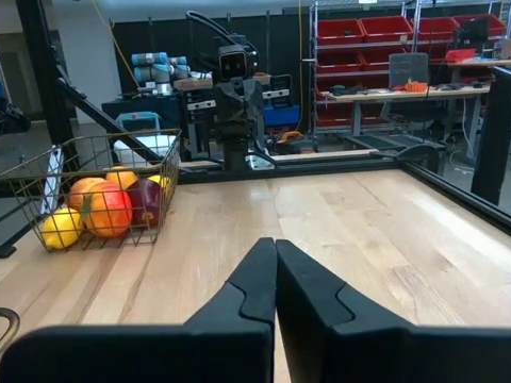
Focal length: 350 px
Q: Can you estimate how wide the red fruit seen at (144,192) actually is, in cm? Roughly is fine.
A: 4 cm
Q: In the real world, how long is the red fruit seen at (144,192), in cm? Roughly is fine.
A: 8 cm
